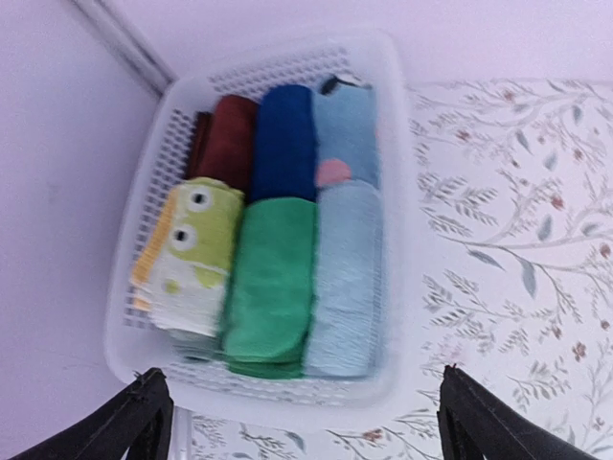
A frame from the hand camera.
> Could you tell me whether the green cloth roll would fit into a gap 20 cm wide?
yes
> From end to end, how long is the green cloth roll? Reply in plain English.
Along its longest axis, the green cloth roll measures 15.0 cm.
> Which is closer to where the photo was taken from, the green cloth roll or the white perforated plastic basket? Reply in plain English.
Between the green cloth roll and the white perforated plastic basket, the lens is nearest to the white perforated plastic basket.
